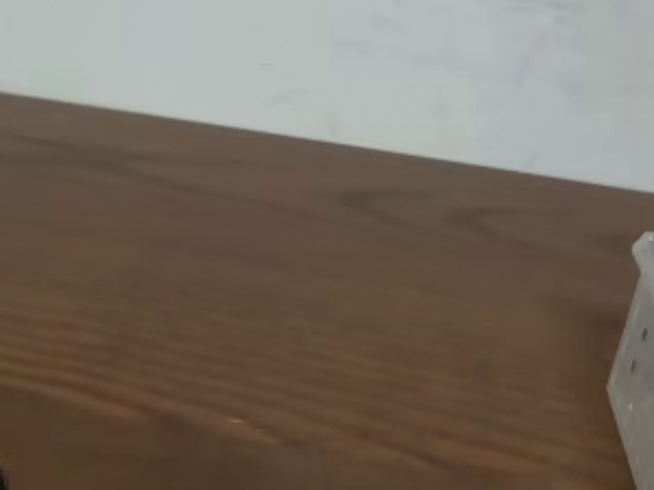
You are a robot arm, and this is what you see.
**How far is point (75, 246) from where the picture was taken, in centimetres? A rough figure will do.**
44 centimetres

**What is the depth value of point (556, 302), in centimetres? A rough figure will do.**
45 centimetres

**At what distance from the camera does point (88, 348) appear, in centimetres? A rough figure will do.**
36 centimetres

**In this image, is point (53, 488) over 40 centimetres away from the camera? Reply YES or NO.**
NO

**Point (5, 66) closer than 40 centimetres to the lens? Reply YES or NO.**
NO

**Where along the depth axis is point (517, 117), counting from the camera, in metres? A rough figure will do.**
0.58 metres

